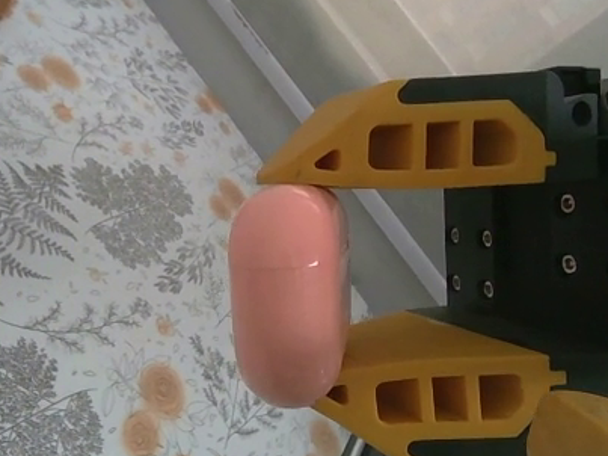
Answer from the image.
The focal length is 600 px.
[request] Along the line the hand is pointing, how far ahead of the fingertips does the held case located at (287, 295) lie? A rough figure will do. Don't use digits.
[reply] two centimetres
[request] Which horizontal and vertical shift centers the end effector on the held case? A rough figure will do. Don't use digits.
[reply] one centimetre to the right, one centimetre up
